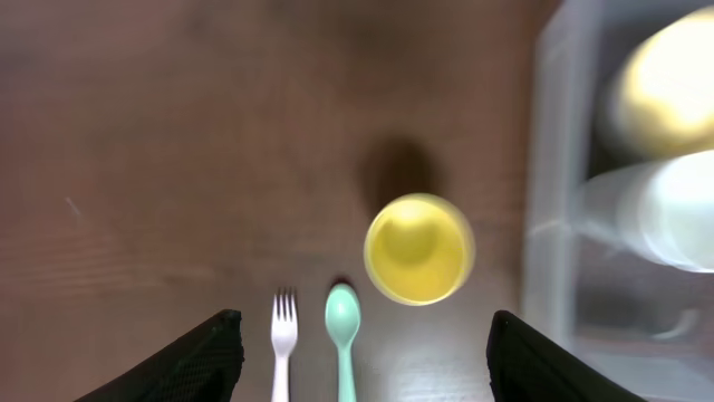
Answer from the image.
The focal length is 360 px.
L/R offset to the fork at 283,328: left: 7.3 cm
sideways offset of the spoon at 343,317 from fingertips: left: 1.5 cm
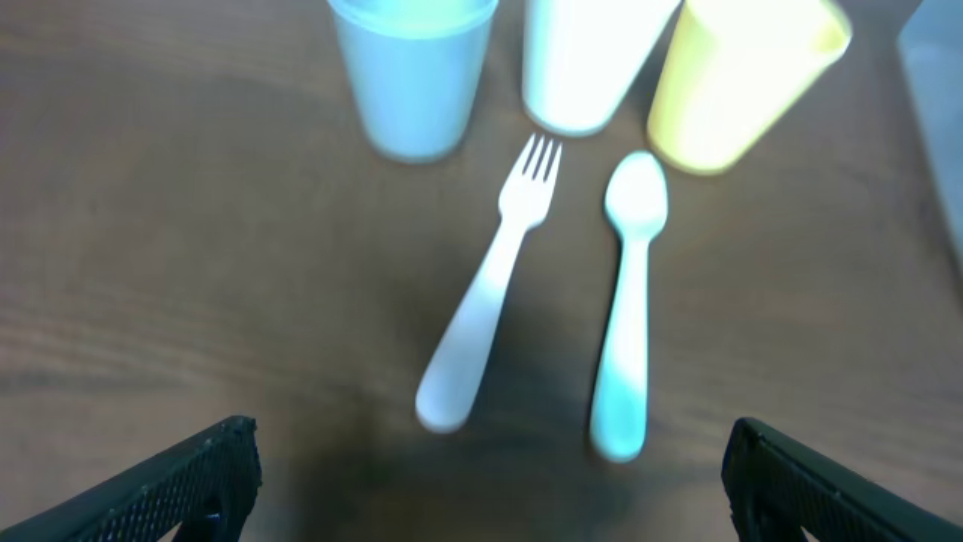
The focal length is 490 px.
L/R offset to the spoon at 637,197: right: 8.0 cm
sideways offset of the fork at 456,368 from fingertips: left: 1.1 cm
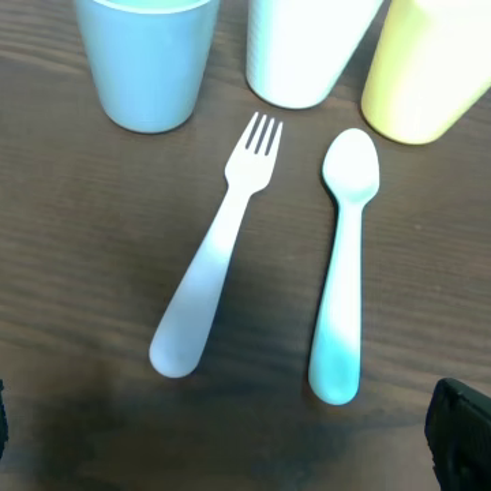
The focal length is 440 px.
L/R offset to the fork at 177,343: left: 1.3 cm
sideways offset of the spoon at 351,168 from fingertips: right: 8.1 cm
